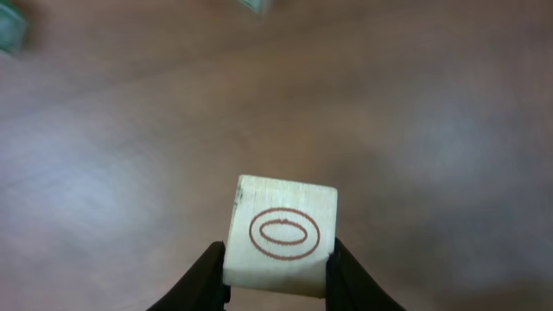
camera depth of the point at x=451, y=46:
21.4 centimetres.
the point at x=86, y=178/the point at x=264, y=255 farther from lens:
The point at x=86, y=178.
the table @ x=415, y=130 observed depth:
21.0 centimetres.
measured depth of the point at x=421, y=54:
21.2 centimetres.
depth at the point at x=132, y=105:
19.4 centimetres.
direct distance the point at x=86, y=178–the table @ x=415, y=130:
23.7 centimetres.
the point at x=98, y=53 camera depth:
19.3 centimetres.
